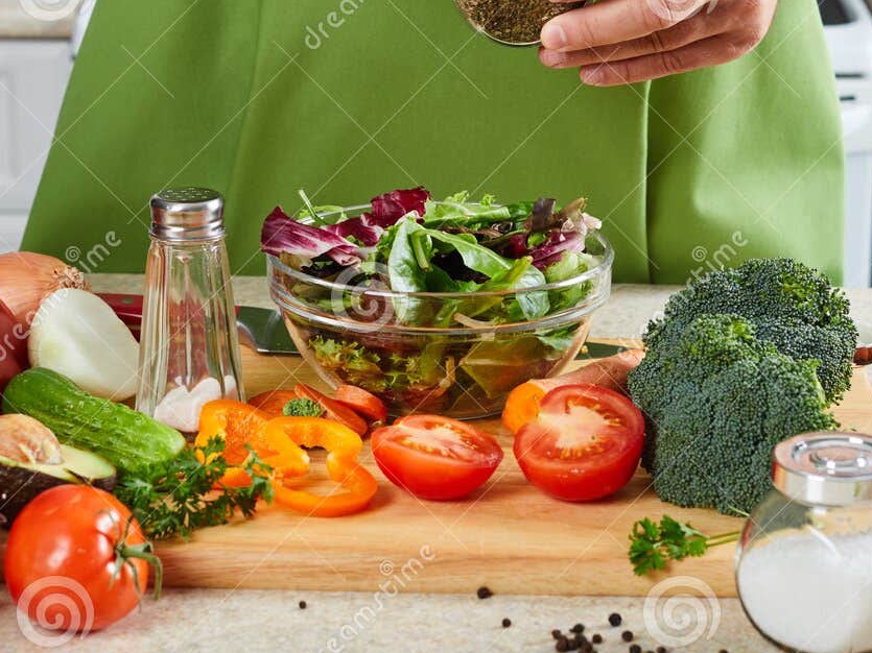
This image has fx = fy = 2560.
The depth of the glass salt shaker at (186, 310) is 1.32 metres.
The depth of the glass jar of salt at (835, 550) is 1.11 metres.
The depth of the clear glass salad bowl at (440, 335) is 1.31 metres.
